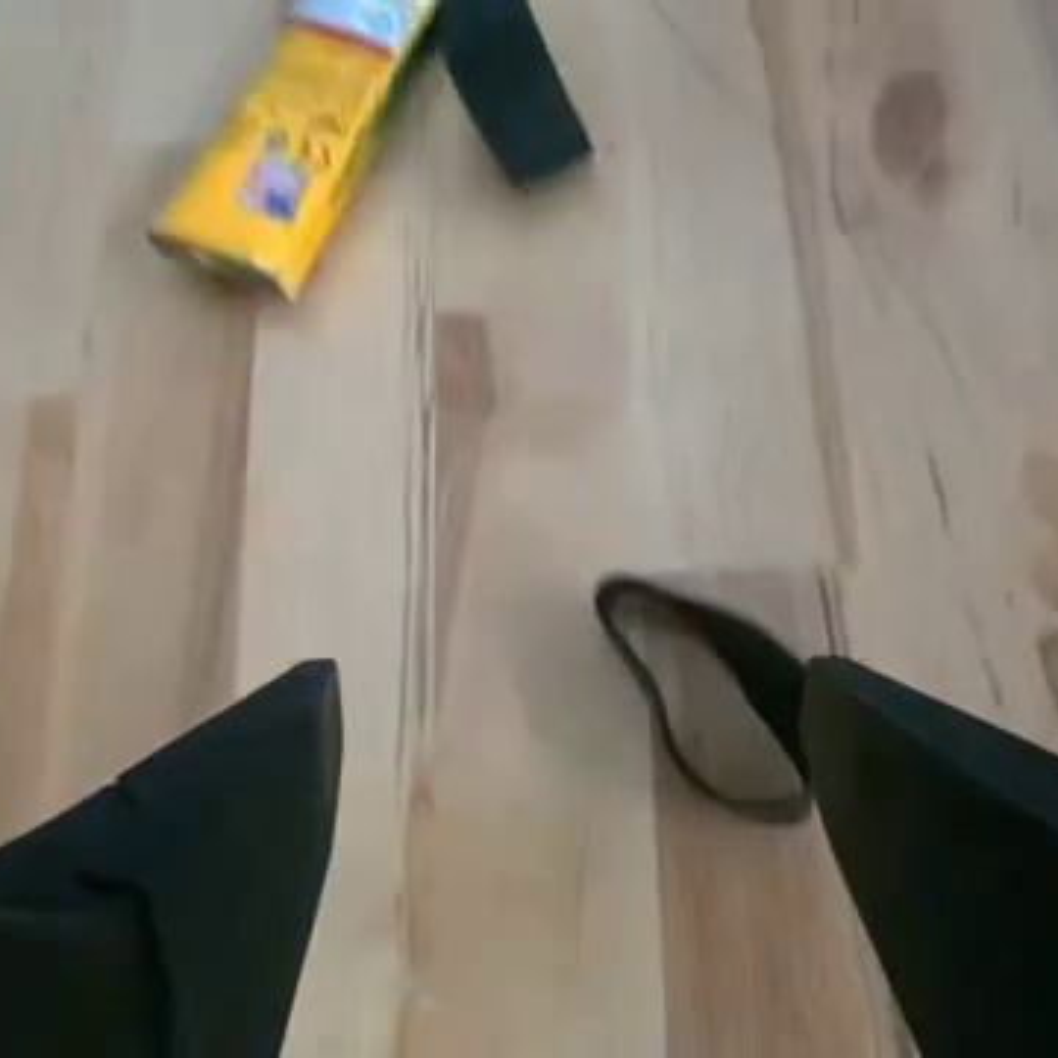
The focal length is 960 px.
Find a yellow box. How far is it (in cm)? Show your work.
Location: (257, 207)
Edges: (247, 95), (367, 163)
Apparent span = √((367 - 247)² + (163 - 95)²) = 138 px
True span ≈ 3.2 cm
Distance = focal length · true span / apparent span = 960 · 3.2 / 138 = 22.3 cm
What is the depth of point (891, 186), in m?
0.213
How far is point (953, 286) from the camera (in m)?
0.204
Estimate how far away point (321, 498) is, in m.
0.214
